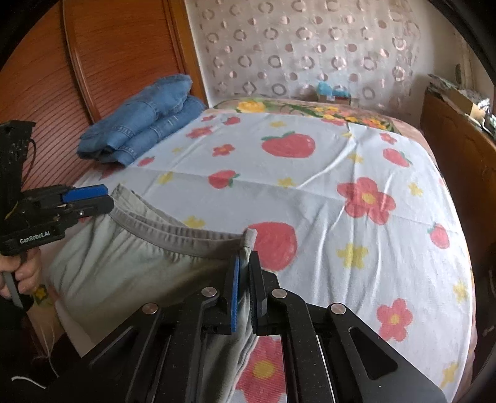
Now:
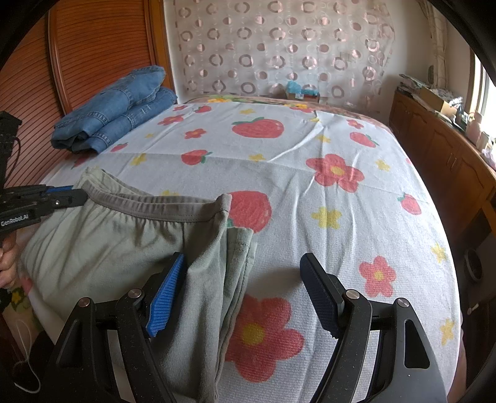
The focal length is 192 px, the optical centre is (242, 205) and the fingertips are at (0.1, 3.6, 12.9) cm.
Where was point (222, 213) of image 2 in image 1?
[244, 250]
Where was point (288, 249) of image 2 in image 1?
[309, 289]
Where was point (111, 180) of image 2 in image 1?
[137, 200]
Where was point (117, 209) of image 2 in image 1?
[142, 237]
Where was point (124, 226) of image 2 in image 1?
[151, 256]
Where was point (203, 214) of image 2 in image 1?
[227, 251]
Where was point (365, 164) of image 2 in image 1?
[398, 189]
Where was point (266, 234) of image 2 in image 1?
[289, 273]
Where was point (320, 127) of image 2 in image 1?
[353, 144]
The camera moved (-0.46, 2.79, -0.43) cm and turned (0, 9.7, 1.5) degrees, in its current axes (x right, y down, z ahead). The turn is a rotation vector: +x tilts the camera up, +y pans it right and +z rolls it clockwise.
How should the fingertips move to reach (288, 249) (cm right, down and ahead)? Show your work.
Match in image 1: (309, 289)
Lens distortion: too large to triangulate
Depth ≈ 13.0 cm
Right of the camera = (x - centre x) * depth / focal length = (288 - 242) * 13.0 / 192 = 3.1 cm
Down from the camera = (y - centre y) * depth / focal length = (249 - 205) * 13.0 / 192 = 3.0 cm
From the fingertips = (right, down, depth) - fingertips = (3.1, 3.0, 13.0) - (0.1, 3.6, 12.9) = (3.0, -0.6, 0.1) cm
Between the fingers? maybe
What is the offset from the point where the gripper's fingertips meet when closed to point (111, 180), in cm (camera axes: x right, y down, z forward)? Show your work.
Match in image 1: (137, 200)
Lens distortion: too large to triangulate
Depth ≈ 18.2 cm
Right of the camera ≈ -15.2 cm
Down from the camera ≈ -2.9 cm
From the fingertips = (right, down, depth) - fingertips = (-15.2, -2.9, 18.2) - (0.1, 3.6, 12.9) = (-15.3, -6.5, 5.3) cm
Between the fingers? no
